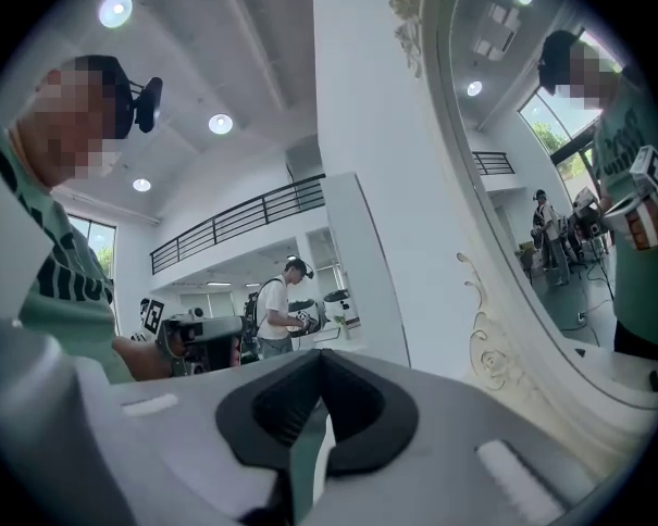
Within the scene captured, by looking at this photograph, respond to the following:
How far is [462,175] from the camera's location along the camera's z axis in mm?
230

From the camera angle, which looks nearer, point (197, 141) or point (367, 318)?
point (367, 318)

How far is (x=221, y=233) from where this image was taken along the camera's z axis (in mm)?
3532

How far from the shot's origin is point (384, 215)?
0.787 m

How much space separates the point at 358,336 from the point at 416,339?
0.474 meters

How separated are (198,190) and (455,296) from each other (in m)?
5.620

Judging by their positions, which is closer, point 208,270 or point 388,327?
point 388,327

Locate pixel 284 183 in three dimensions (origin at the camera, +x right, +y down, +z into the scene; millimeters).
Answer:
(-1041, -1899, 3605)

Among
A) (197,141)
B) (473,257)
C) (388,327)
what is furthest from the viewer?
(197,141)

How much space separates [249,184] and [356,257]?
12.882 ft

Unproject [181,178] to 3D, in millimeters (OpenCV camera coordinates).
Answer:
(-4409, -2583, 3596)

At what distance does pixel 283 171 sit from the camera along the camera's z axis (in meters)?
3.649

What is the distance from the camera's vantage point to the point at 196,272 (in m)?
3.464

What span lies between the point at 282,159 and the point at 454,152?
4455 millimetres

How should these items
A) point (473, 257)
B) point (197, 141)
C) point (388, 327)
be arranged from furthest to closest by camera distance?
point (197, 141) > point (388, 327) > point (473, 257)

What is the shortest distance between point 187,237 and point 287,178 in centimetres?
313.3

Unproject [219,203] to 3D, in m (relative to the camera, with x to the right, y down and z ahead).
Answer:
(-2.817, -1.551, 3.634)

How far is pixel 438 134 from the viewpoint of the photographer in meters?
0.227

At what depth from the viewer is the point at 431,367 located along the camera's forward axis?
0.609m

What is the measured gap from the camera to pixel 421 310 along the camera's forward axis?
63.3 cm

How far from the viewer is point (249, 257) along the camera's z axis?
3651mm

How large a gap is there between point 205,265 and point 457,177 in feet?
14.954

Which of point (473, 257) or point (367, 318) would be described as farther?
point (367, 318)
